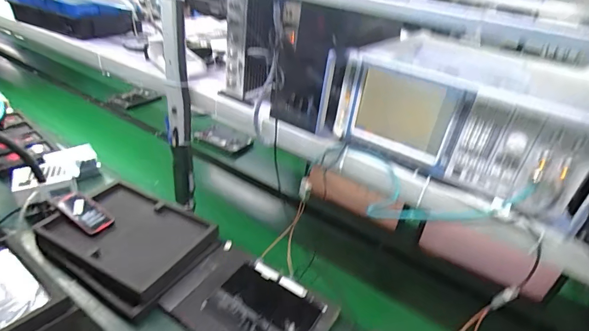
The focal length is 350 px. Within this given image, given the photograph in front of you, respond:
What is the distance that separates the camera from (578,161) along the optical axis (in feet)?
1.698

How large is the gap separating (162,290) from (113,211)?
326 mm

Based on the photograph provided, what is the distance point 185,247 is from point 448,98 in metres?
0.734

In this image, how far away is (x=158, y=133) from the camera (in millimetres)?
1535

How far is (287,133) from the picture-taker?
0.775m

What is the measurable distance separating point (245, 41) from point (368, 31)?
10.28 inches

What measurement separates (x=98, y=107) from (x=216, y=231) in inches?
39.73

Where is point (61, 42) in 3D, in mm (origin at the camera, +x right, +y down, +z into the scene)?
(-728, -386, 1107)

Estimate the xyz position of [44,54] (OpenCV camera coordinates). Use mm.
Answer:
(-1375, -612, 1953)

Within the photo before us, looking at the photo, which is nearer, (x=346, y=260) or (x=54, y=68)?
(x=346, y=260)

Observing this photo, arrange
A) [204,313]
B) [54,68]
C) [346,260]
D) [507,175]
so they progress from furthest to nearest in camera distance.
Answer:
1. [54,68]
2. [346,260]
3. [204,313]
4. [507,175]

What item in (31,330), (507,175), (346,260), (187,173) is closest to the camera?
(507,175)

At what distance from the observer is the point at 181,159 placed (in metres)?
0.976

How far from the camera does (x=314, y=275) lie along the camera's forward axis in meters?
1.032

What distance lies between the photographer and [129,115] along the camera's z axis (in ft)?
5.199

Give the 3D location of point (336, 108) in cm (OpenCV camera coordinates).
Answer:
(8.6, -11.7, 72.3)

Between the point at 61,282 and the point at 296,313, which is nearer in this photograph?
the point at 61,282

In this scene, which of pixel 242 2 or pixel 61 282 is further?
pixel 61 282

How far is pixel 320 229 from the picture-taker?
4.210 ft

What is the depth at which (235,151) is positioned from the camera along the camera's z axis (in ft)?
4.966

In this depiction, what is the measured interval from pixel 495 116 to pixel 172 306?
794 mm

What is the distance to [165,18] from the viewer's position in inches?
32.12

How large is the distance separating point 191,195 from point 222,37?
65.4 centimetres
